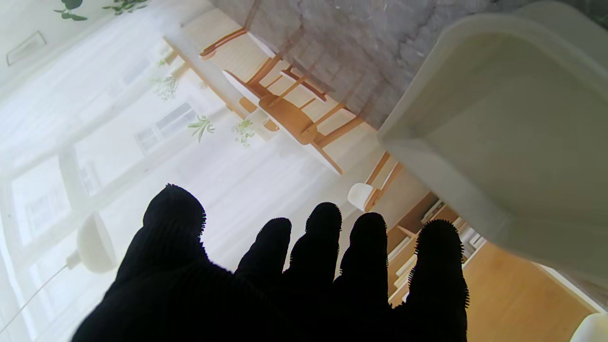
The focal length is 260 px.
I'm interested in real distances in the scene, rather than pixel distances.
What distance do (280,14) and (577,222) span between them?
1.483 feet

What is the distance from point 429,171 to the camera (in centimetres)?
37.0

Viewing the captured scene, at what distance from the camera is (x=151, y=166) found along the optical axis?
569mm

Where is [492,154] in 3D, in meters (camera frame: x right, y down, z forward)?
(0.204, -0.021, 0.269)

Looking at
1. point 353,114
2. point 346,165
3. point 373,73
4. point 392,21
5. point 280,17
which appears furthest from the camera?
point 353,114

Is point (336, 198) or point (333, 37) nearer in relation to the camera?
point (333, 37)

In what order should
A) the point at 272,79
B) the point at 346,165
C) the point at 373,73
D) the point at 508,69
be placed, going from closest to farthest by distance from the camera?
1. the point at 508,69
2. the point at 373,73
3. the point at 346,165
4. the point at 272,79

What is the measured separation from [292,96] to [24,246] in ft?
2.164

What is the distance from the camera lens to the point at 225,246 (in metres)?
0.463

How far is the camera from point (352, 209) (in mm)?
457

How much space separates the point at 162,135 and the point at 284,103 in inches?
11.70

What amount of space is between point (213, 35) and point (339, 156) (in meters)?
0.496

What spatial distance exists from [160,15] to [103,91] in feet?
0.900

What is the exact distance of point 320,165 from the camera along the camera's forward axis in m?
0.502

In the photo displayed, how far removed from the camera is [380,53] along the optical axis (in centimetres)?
28.4

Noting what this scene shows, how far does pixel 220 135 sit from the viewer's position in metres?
0.575

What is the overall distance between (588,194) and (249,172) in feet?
1.496

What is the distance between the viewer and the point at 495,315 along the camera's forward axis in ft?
1.194

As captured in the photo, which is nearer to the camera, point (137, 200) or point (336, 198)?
point (336, 198)

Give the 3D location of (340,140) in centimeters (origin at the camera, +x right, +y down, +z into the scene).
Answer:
(8.6, -6.8, 51.8)

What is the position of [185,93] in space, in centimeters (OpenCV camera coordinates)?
(-28.6, -20.6, 66.2)

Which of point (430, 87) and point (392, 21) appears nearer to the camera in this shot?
point (430, 87)

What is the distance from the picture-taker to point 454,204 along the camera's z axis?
36.2cm
